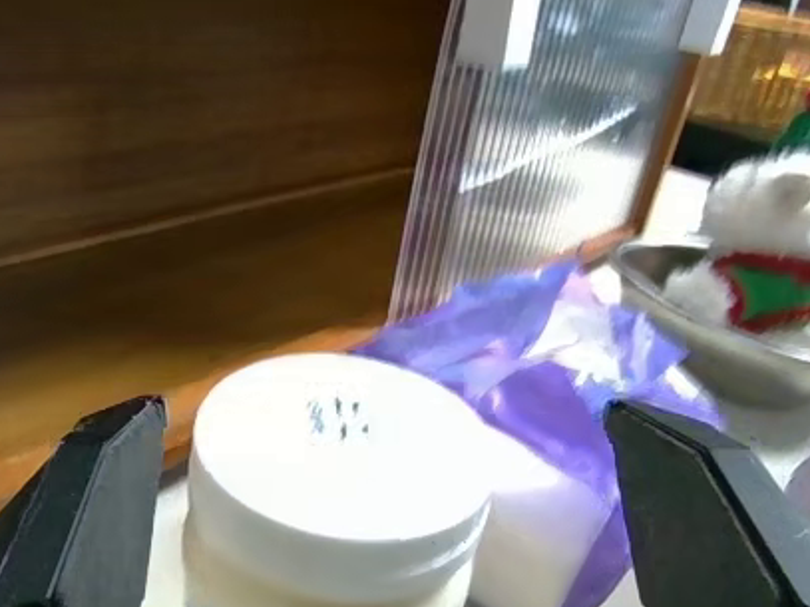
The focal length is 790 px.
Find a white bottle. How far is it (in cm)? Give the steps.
Pixel: (339, 490)
Edges: (183, 551), (470, 560)
Span in the image = sqrt((470 - 183)^2 + (560 - 551)^2) = 287 px
Actual span ≈ 5.1 cm
Distance from the camera = focal length * actual span / span in the image = 790 * 5.1 / 287 = 14.0 cm
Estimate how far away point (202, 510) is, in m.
0.136
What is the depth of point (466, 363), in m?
0.227
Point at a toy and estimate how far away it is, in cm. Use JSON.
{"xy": [789, 211], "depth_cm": 36.2}
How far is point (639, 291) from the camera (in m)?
0.387
